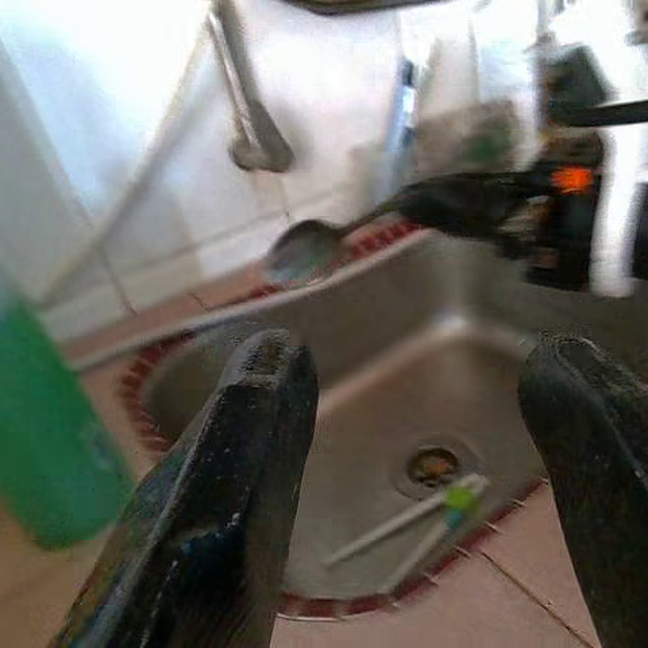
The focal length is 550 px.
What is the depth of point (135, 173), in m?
0.483
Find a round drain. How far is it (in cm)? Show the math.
Pixel: (436, 462)
Edges: (394, 484), (466, 446)
Span in pixels = √((466 − 394)² + (484 − 446)²) = 81 px
Physical span ≈ 8.0 cm
Distance = focal length × physical span ÷ span in pixels = 550 × 8.0 ÷ 81 = 54.3 cm
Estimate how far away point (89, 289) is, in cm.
49.4
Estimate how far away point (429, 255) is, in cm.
60.2
